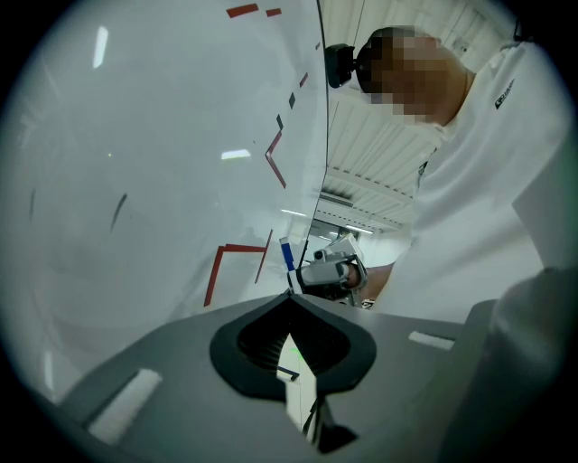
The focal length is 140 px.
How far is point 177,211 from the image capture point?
0.290 ft

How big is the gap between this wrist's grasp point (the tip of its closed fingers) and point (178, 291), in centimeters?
11.4

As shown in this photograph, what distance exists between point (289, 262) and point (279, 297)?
0.07m

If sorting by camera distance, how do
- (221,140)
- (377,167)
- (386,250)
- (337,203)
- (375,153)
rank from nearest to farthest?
(221,140)
(375,153)
(377,167)
(337,203)
(386,250)

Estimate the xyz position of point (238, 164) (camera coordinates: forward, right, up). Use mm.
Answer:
(140, -58, 75)

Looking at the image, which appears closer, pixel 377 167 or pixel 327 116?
pixel 327 116

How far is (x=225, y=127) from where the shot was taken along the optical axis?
0.10 m

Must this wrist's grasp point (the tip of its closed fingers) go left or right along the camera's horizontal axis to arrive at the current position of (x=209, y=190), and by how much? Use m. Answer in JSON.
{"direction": "left", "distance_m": 0.083}

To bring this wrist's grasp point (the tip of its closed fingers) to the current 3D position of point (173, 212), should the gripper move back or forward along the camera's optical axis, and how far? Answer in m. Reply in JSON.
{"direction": "back", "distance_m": 0.024}

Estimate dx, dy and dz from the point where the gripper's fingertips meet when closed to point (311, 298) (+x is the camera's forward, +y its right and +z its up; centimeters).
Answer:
(-1.1, 0.8, 0.0)

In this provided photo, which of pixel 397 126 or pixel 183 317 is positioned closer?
pixel 183 317

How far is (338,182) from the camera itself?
3.02 m

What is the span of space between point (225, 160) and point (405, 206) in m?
4.14

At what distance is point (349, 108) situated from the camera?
4.213 feet

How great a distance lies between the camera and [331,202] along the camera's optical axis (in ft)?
12.20

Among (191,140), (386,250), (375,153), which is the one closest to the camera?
(191,140)

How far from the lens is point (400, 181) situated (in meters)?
2.21

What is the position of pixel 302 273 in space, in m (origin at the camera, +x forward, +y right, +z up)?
(0.163, 0.015, -0.054)

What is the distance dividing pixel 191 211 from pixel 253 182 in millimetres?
97

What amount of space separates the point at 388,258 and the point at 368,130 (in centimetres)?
468.3

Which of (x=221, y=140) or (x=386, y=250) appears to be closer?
(x=221, y=140)

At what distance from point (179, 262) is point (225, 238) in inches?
2.45

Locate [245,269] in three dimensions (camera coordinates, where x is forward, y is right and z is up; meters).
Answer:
(0.221, -0.077, -0.067)

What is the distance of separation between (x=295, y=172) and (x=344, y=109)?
182.6cm

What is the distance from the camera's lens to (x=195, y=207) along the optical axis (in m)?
0.10

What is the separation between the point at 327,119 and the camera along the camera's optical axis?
1.776 ft

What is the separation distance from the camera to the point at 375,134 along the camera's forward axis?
4.938 ft
